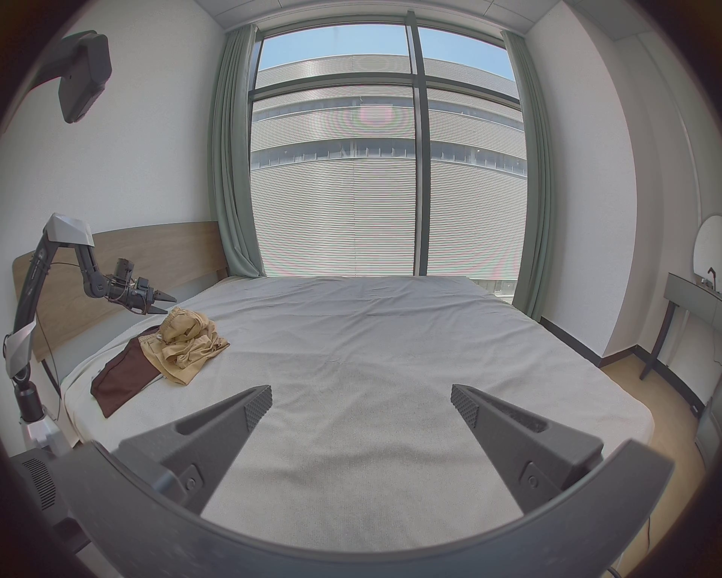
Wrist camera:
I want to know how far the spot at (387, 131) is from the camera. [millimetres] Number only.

1276

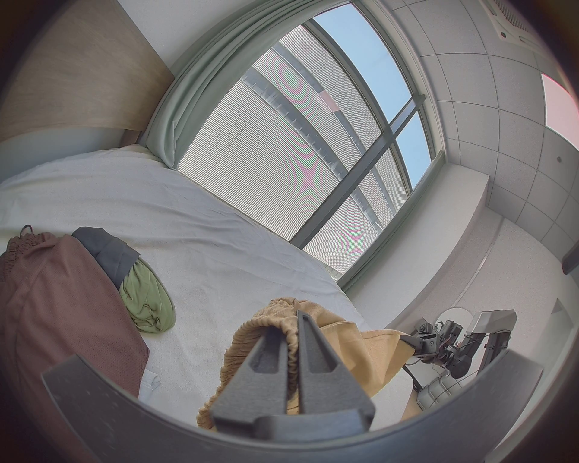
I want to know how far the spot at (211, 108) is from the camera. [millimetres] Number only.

741

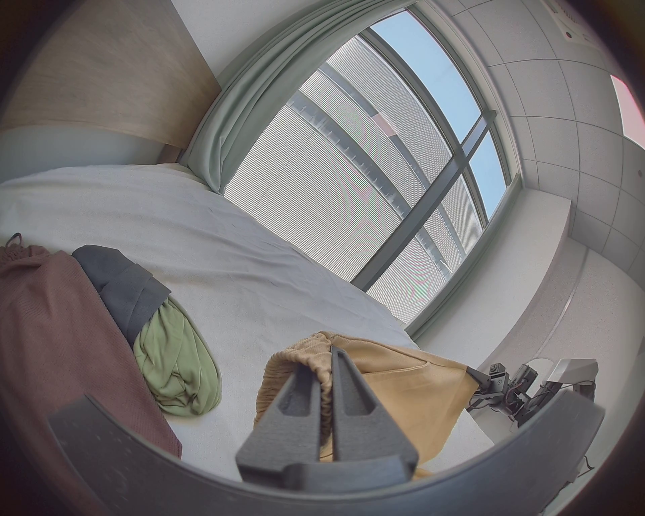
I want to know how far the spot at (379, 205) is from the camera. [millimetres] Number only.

1338

